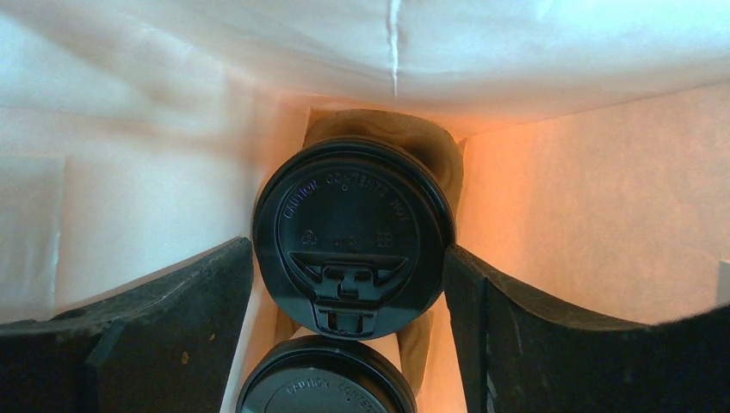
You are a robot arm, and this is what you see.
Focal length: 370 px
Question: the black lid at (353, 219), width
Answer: 7.4 centimeters

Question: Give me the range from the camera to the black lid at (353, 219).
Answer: 14.1 centimeters

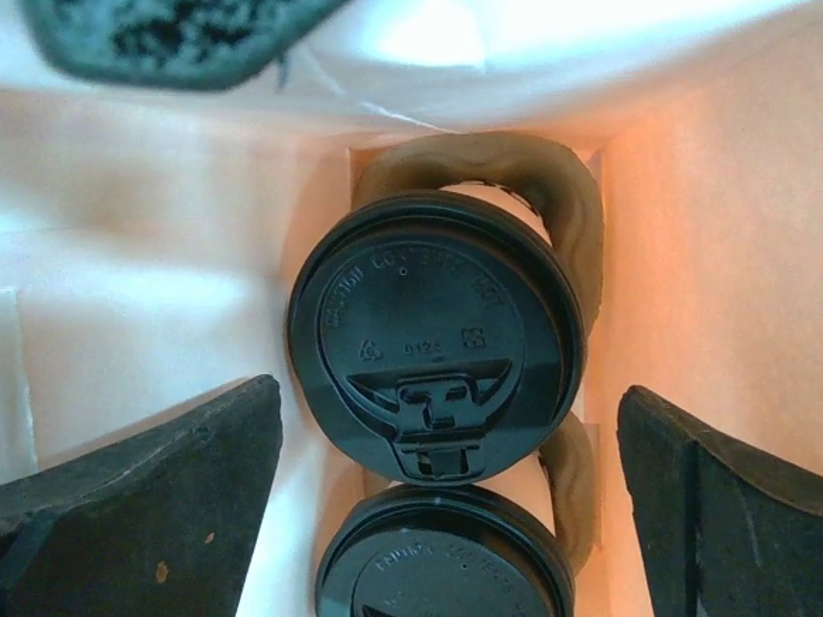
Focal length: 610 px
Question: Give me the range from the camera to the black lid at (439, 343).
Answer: 13.7 centimeters

